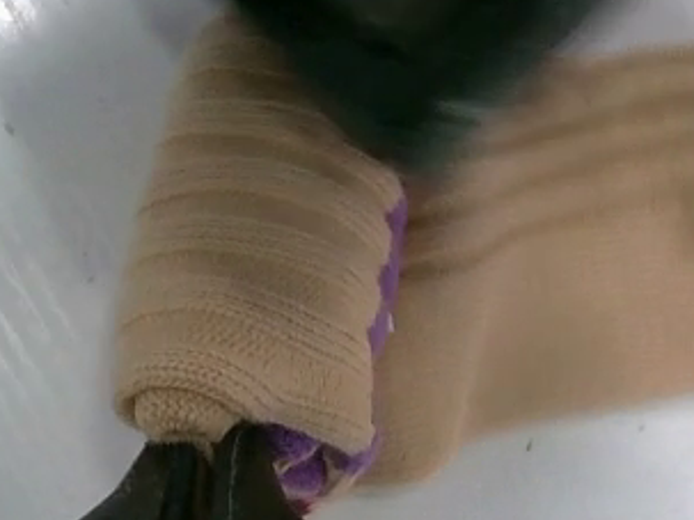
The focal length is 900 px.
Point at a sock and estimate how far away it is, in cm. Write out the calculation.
Position in the image: (674, 218)
Opposite edges: (584, 61), (685, 392)
Apparent span = sqrt((685 - 584)^2 + (392 - 61)^2) = 346 px
True span: about 7.4 cm
Depth = focal length * true span / apparent span = 900 * 7.4 / 346 = 19.2 cm
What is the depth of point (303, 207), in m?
0.135
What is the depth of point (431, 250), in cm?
17.0
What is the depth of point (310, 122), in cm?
13.7
